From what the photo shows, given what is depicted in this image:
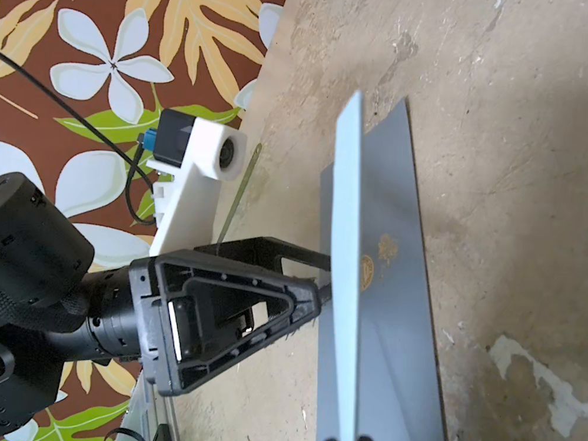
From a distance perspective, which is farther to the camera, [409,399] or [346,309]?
[409,399]

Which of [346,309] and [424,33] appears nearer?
[346,309]

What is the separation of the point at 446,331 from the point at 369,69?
0.23 meters

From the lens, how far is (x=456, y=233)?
0.705 ft

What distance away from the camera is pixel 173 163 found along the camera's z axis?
255mm

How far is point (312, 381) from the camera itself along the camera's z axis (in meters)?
0.29

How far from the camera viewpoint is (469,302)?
196 mm

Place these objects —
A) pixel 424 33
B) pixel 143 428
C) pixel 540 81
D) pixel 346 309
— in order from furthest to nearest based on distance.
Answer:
pixel 143 428 → pixel 424 33 → pixel 540 81 → pixel 346 309

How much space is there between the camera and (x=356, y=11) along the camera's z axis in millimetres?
400

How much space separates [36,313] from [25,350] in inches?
1.61

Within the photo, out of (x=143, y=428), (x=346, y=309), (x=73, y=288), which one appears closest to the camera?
(x=346, y=309)

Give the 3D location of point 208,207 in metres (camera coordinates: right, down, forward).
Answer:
(-0.054, -0.007, 0.271)

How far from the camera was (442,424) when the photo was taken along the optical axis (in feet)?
0.62

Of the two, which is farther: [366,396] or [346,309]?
[366,396]

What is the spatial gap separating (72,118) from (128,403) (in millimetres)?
458

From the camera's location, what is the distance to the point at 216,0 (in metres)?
0.63

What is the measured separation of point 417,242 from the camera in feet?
0.79

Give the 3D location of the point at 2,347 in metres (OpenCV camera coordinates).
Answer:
(-0.172, 0.071, 0.260)

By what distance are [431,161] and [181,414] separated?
0.44 metres

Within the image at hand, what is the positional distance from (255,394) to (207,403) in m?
0.12

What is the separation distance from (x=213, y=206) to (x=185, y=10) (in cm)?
45.0

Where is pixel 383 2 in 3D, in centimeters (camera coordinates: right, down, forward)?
(8.3, -18.5, 35.9)

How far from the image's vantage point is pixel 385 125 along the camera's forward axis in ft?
1.00
